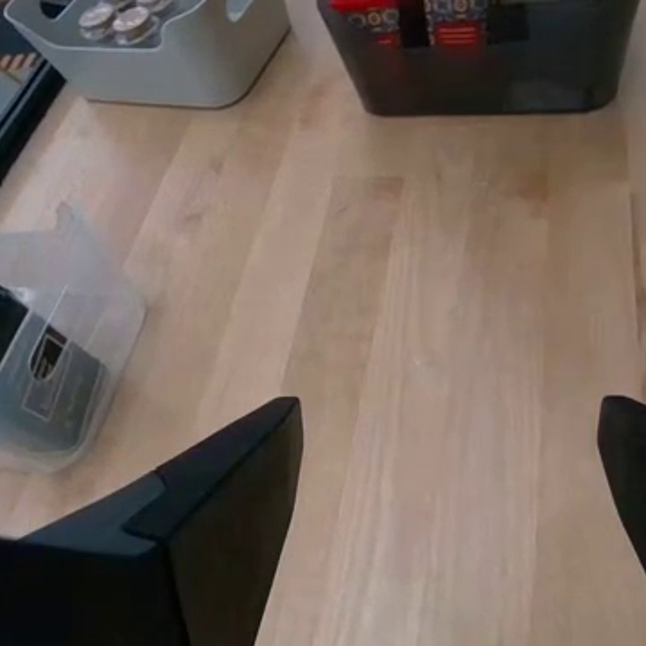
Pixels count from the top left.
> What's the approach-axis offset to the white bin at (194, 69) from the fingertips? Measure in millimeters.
It's 373 mm.
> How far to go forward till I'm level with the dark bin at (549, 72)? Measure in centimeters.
It's 29.6 cm.
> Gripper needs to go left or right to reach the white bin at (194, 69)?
My answer: left.
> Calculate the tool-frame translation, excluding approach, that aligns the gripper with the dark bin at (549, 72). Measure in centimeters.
The gripper should go 8.7 cm right and 8.2 cm up.
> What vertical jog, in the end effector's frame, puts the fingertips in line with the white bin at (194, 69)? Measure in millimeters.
It's 91 mm up.
